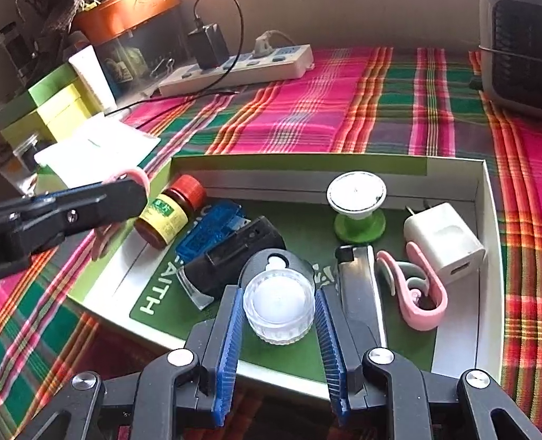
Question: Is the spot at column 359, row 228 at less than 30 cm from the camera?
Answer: yes

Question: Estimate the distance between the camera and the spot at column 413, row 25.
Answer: Around 40.2 cm.

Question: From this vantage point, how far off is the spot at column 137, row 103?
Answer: The camera is 55.1 cm from the spot at column 137, row 103.

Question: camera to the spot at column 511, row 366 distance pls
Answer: Approximately 11.5 cm.

